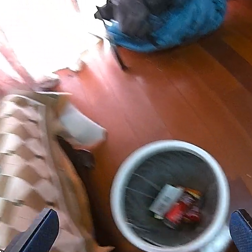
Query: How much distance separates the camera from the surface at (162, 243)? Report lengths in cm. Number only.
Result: 38.5
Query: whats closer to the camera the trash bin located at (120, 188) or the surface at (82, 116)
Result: trash bin located at (120, 188)
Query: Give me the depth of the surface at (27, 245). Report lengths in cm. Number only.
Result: 7.2
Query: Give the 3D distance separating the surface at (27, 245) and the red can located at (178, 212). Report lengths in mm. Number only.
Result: 539
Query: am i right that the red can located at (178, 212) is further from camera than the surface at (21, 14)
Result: No.
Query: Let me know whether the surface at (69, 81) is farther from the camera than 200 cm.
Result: No.
